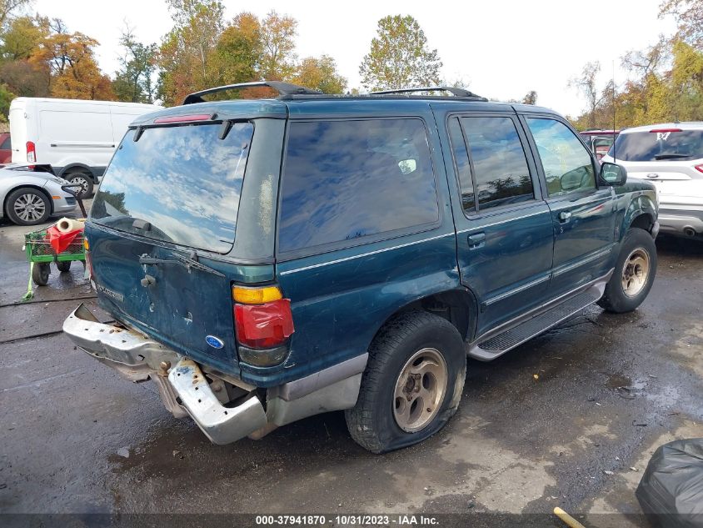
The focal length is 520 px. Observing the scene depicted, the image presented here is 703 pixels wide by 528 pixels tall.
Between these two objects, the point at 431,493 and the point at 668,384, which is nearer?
the point at 431,493

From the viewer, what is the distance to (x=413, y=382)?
121 inches

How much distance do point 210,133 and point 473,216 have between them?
5.28ft

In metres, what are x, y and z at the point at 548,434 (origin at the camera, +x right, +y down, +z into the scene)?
(1.22, 1.05, 3.24)

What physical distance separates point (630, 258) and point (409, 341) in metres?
3.32

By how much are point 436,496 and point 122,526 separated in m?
1.56

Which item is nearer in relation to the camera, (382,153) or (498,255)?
(382,153)

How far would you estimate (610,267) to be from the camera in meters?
4.72

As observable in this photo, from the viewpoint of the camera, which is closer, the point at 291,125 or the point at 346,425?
the point at 291,125

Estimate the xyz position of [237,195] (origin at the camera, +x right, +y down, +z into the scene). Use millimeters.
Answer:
(-515, -309, 2363)

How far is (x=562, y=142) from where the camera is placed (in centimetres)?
419

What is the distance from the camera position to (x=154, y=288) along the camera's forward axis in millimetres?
2743

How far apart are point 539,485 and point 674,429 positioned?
3.78 ft

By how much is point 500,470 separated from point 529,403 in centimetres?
84

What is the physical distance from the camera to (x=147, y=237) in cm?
274

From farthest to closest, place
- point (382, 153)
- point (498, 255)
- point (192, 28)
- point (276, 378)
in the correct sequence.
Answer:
1. point (192, 28)
2. point (498, 255)
3. point (382, 153)
4. point (276, 378)

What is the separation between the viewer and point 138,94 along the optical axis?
39.8 meters

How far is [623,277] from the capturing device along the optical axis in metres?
5.13

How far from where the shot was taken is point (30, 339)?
4.89m

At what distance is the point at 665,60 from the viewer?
26356mm

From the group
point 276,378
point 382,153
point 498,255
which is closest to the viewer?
point 276,378

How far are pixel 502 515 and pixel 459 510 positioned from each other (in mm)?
207

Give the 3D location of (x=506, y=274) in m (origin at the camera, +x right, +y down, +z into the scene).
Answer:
(1.02, 0.07, 3.43)
